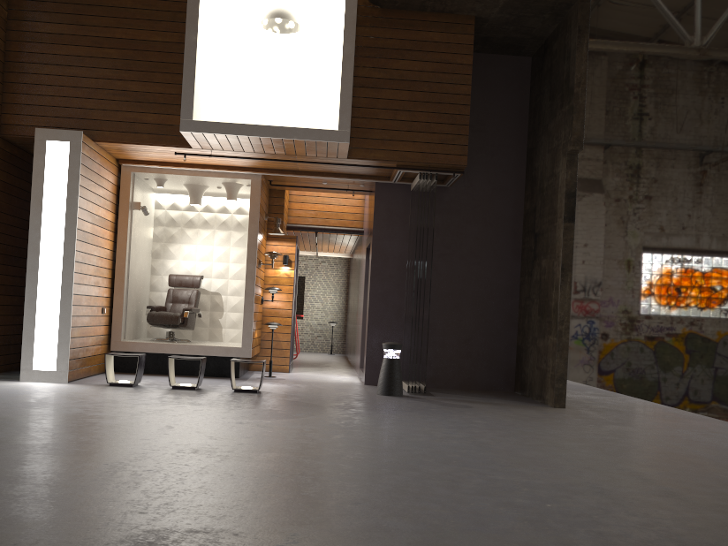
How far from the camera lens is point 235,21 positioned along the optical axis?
11133mm

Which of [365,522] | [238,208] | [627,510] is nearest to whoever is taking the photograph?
[365,522]

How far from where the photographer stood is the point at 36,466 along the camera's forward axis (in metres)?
4.63

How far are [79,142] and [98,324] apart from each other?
254cm

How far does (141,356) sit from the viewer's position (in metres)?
9.59

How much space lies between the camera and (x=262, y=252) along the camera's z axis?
12548 millimetres

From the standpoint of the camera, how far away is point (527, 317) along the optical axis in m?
11.2

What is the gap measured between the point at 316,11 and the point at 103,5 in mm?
2856

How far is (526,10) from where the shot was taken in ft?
33.6

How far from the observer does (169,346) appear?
11300 mm

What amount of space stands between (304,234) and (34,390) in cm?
721

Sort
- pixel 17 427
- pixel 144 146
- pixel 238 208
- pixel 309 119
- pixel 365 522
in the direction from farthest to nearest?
1. pixel 238 208
2. pixel 309 119
3. pixel 144 146
4. pixel 17 427
5. pixel 365 522

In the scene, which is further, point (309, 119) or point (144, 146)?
point (309, 119)

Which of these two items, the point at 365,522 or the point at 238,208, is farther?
the point at 238,208

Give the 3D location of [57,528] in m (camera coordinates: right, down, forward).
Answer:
(-1.34, 1.12, 3.38)

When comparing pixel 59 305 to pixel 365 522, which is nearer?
pixel 365 522

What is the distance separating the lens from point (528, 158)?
1175 centimetres

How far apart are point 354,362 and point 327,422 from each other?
781 centimetres

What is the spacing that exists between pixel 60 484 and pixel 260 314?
8472 millimetres

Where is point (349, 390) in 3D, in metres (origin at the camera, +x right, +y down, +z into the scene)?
(-0.20, 1.60, 10.62)

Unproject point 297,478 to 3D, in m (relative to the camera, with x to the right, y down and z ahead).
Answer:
(-0.40, 1.24, 4.70)

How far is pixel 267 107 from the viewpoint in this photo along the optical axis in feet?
36.4

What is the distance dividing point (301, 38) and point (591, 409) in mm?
6410
